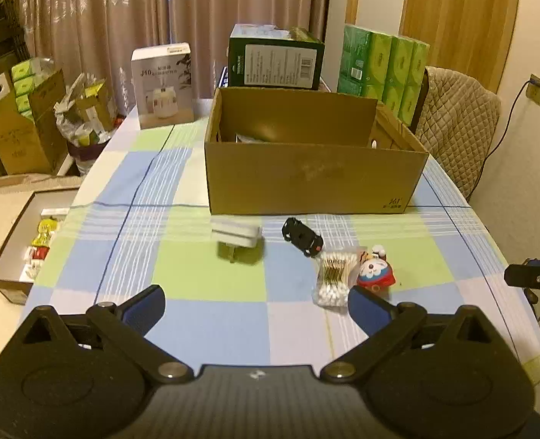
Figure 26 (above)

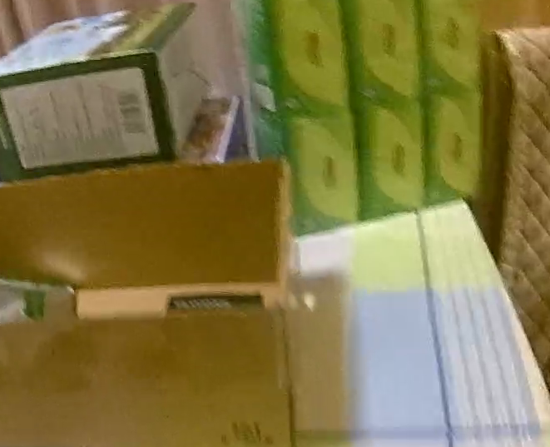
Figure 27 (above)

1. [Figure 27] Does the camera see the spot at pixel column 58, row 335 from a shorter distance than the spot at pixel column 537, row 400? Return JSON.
{"answer": true}
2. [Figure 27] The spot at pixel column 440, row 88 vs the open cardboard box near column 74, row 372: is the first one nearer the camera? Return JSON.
{"answer": false}
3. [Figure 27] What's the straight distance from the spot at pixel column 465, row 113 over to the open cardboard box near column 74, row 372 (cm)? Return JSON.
{"answer_cm": 50.1}
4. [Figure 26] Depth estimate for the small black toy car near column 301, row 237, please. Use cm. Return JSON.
{"answer_cm": 39.7}
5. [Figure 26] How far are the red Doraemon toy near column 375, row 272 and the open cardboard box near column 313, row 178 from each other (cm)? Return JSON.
{"answer_cm": 15.6}
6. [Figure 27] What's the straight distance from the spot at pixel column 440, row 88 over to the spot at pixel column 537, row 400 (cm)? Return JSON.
{"answer_cm": 34.0}
